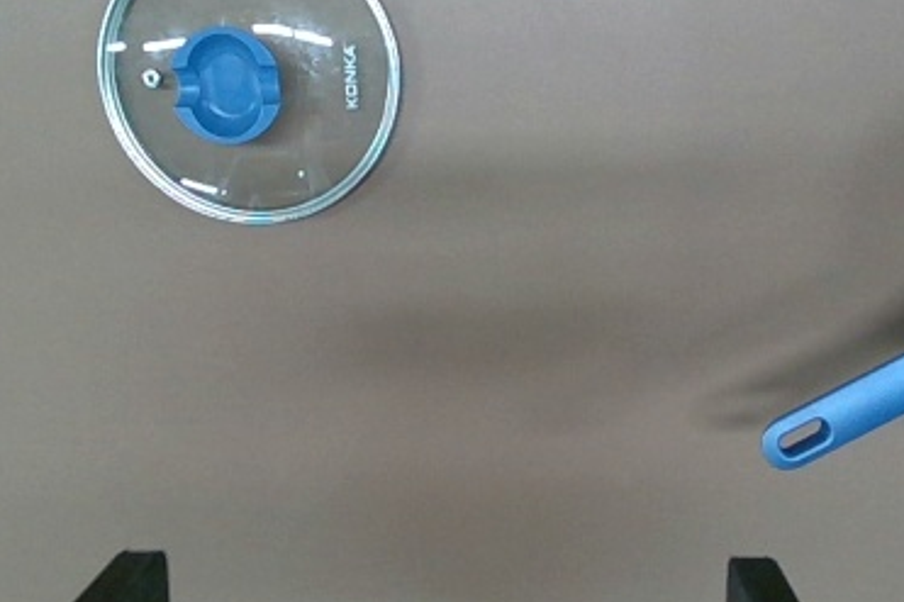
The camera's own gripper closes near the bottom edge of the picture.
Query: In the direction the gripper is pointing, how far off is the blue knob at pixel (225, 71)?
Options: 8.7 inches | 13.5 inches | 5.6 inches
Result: 13.5 inches
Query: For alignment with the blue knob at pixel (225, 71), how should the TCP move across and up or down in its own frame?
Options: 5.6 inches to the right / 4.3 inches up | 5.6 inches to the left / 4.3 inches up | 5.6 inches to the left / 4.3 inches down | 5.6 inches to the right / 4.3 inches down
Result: 5.6 inches to the left / 4.3 inches up
